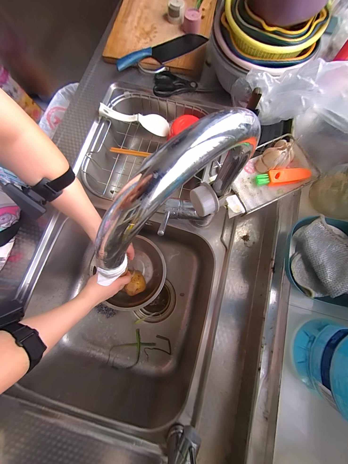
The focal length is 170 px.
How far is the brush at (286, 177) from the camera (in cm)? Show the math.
Edges: (253, 179), (311, 173)
Actual span across the line of sight ≈ 10.9 cm
Span in pixels = sqrt((311 - 253)^2 + (179 - 173)^2) = 58 px
Distance from the camera = focal length * actual span / span in pixels = 170 * 10.9 / 58 = 31.9 cm
